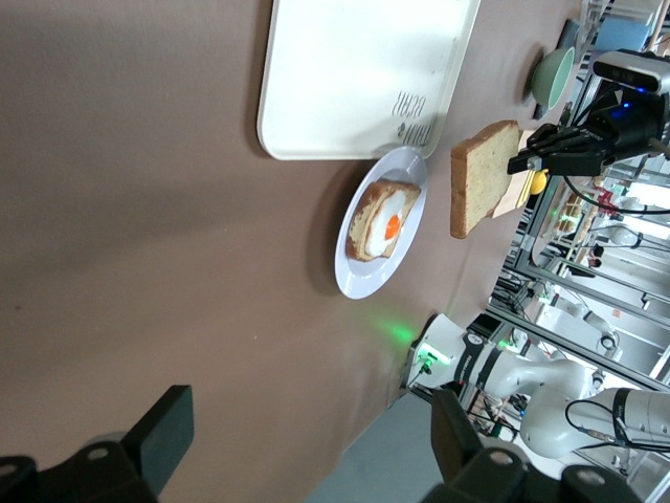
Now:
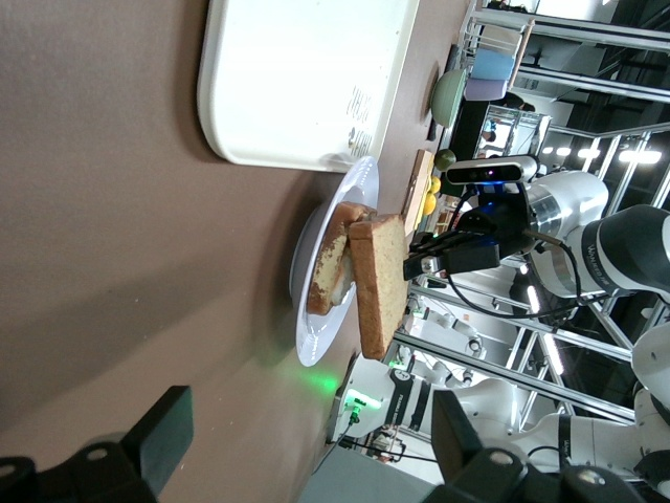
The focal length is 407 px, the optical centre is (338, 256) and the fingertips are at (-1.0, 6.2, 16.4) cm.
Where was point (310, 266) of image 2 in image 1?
[346, 225]
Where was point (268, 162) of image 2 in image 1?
[311, 157]
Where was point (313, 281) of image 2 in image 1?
[348, 234]
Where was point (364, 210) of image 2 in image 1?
[397, 187]
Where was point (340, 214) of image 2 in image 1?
[371, 190]
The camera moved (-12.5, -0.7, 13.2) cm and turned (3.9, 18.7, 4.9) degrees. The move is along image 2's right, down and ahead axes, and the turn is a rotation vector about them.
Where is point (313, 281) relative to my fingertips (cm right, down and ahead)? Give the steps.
Match in image 1: (348, 234)
Lens distortion: small
Without the rotation = (348, 234) rotated by (-3.9, -18.7, -4.9) degrees = (211, 267)
Parallax in x = 211 - 313 = -102 px
Pixels from centre = 211 - 338 = -127 px
Depth = (focal length * move right - pixels from centre * move ahead) / parallax = (407 * (-12.5) - (-127) * 13.2) / (-102) = (-5087.5 - (-1676.4)) / (-102) = -3411.1 / (-102) = 33.4 cm
Right of the camera = (x - centre x) * depth / focal length = (313 - 338) * 33.4 / 407 = -2.1 cm
Down from the camera = (y - centre y) * depth / focal length = (281 - 256) * 33.4 / 407 = 2.1 cm
From the fingertips = (right, down, depth) - fingertips = (-2.1, 2.1, 33.4) - (-1.0, 6.2, 16.4) = (-1.1, -4.1, 17.0) cm
Between the fingers? no
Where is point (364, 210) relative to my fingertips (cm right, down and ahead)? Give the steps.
Match in image 1: (397, 187)
Lens distortion: small
Without the rotation = (397, 187) rotated by (-3.9, -18.7, -4.9) degrees = (258, 216)
Parallax in x = 258 - 364 = -106 px
Pixels from centre = 258 - 338 = -80 px
Depth = (focal length * move right - pixels from centre * move ahead) / parallax = (407 * (-12.5) - (-80) * 13.2) / (-106) = (-5087.5 - (-1056)) / (-106) = -4031.5 / (-106) = 38.0 cm
Right of the camera = (x - centre x) * depth / focal length = (364 - 338) * 38.0 / 407 = 2.4 cm
Down from the camera = (y - centre y) * depth / focal length = (210 - 256) * 38.0 / 407 = -4.3 cm
From the fingertips = (right, down, depth) - fingertips = (2.4, -4.3, 38.0) - (-1.0, 6.2, 16.4) = (3.4, -10.5, 21.6) cm
Between the fingers? no
